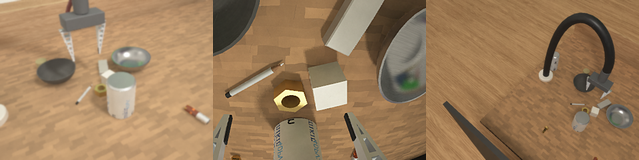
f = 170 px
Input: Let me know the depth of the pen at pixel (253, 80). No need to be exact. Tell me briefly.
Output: Looks like 0.20 m.
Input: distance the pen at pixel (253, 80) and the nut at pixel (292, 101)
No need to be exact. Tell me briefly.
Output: Looks like 0.06 m.
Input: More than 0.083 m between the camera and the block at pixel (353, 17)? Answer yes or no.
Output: yes
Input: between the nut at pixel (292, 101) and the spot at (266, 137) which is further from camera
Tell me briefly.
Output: the spot at (266, 137)
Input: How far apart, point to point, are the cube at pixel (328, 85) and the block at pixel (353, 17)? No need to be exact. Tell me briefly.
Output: 0.08 m or so.
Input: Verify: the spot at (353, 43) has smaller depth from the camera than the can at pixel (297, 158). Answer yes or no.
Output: yes
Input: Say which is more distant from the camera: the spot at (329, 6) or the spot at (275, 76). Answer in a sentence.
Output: I'd go with the spot at (275, 76).
